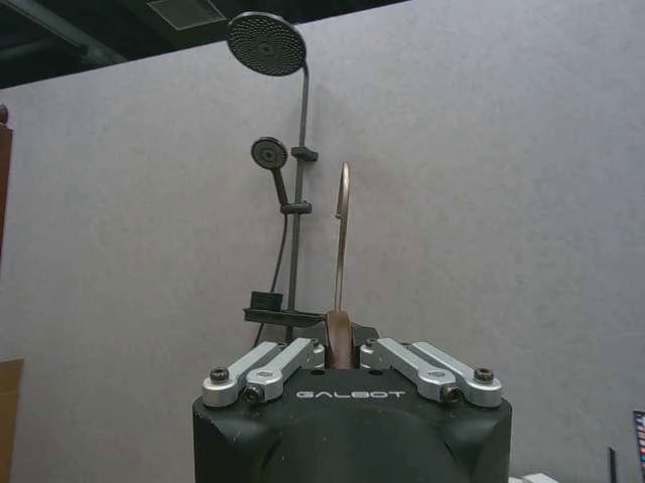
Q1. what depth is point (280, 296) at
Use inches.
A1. I'd say 51.7 in.

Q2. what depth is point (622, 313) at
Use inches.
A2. I'd say 39.6 in.

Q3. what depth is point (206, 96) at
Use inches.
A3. I'd say 63.1 in.

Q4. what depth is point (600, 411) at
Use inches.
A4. I'd say 39.5 in.

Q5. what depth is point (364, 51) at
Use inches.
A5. I'd say 53.1 in.

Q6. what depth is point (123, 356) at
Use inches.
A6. I'd say 64.8 in.

